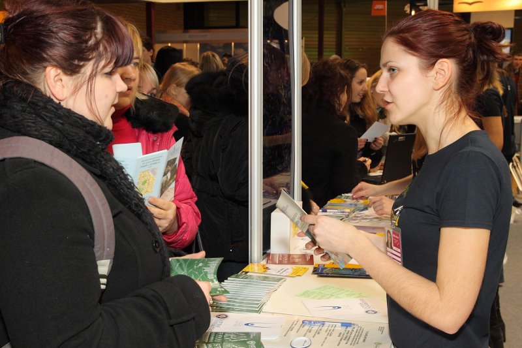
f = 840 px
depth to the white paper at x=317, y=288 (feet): 6.1
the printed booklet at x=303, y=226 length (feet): 0.6
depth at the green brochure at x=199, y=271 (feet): 5.1
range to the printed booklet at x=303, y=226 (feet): 5.2
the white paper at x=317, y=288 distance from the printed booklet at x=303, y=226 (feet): 1.1
